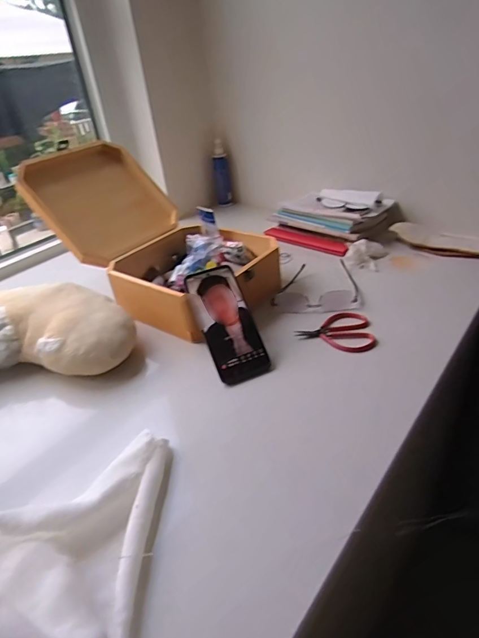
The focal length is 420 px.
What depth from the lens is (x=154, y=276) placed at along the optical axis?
2.645 ft

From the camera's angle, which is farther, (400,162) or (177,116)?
(177,116)

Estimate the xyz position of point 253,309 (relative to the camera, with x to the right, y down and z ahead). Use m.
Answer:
(0.024, -0.016, 0.712)

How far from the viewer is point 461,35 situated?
0.76 meters

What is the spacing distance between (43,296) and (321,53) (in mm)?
815

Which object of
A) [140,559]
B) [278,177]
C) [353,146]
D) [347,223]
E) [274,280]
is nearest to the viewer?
[140,559]

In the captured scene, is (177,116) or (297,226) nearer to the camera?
(297,226)

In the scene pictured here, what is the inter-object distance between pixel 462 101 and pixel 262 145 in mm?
493

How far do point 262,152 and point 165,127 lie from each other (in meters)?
0.29

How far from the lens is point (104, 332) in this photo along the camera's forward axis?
586 millimetres

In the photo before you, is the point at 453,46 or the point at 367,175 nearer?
the point at 453,46

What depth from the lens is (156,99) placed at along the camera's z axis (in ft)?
3.81

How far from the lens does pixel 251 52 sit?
1.03 m

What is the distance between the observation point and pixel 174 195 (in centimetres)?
124.2

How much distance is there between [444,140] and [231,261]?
1.675ft

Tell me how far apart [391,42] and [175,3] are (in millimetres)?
561

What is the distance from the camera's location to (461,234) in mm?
880

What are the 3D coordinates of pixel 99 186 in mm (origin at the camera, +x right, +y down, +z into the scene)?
(-285, -271, 847)

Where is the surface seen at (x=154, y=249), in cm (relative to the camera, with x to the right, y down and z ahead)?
(-16.5, -13.4, 80.4)

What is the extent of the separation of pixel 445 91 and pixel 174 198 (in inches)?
29.26

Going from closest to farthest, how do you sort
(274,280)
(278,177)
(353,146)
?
(274,280) → (353,146) → (278,177)

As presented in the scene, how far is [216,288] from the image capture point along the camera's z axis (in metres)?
0.60

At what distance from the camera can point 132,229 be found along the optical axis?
0.86m
